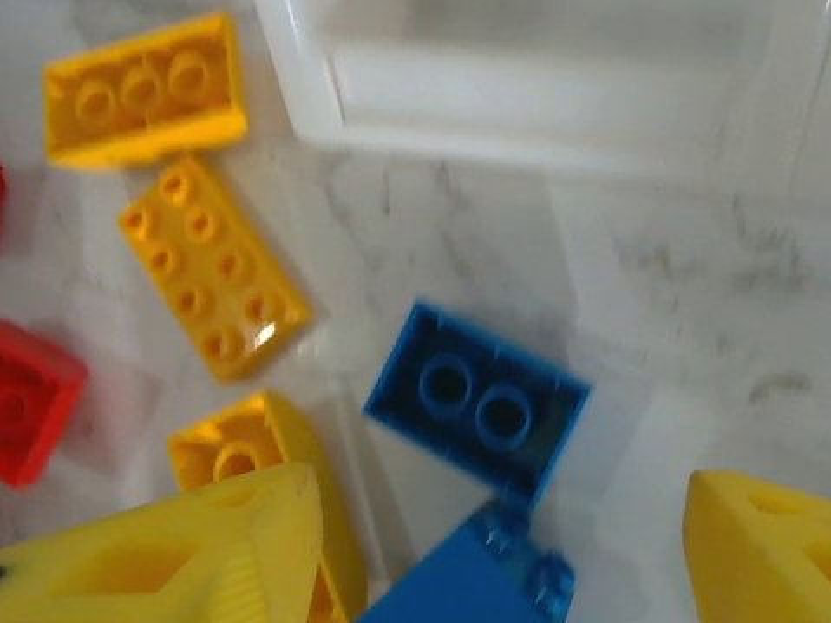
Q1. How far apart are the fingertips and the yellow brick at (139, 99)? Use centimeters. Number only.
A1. 17.3

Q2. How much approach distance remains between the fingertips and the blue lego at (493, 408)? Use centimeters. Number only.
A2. 6.2

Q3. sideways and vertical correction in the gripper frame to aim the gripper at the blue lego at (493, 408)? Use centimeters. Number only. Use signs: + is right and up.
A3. [-0.3, -3.3]

